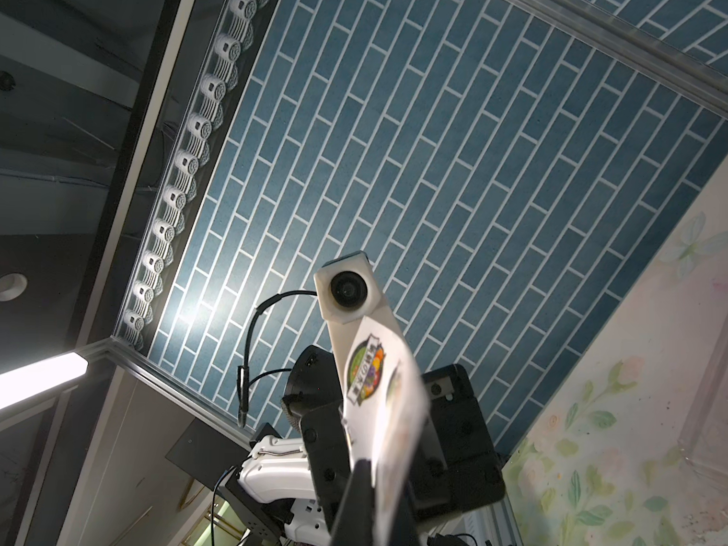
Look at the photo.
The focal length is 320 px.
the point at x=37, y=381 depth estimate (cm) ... 62.3
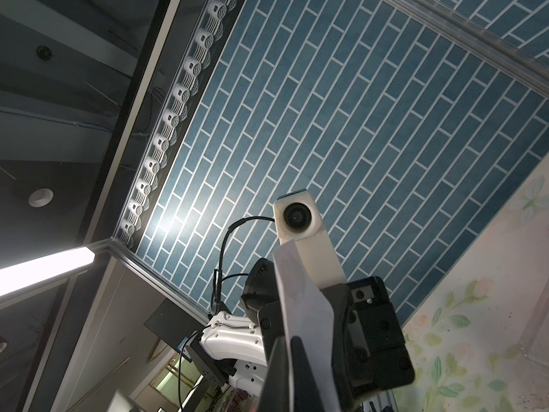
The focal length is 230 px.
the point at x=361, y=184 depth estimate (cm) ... 64.1
